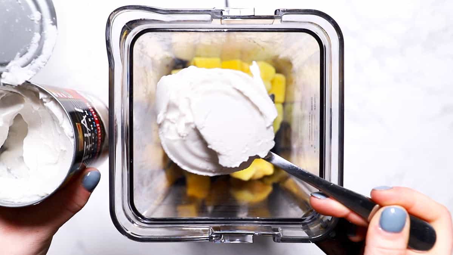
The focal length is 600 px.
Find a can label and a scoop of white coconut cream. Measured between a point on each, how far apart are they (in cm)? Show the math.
Can label: at (82, 126), depth ≈ 38.6 cm
Scoop of white coconut cream: at (214, 119), depth ≈ 41.5 cm
Gap in the image plane ≈ 8.5 cm
Depth gap = 41.5 - 38.6 = 2.9 cm
Distance = √(gap in the image plane² + depth gap²) = √(8.5² + 2.9²) = 9.0 cm
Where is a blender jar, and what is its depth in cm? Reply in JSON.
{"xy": [222, 196], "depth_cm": 46.6}
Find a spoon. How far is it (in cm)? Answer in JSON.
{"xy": [357, 202], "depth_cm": 40.0}
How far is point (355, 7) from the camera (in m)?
0.503
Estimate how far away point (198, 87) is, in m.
0.424
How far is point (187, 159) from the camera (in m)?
0.437
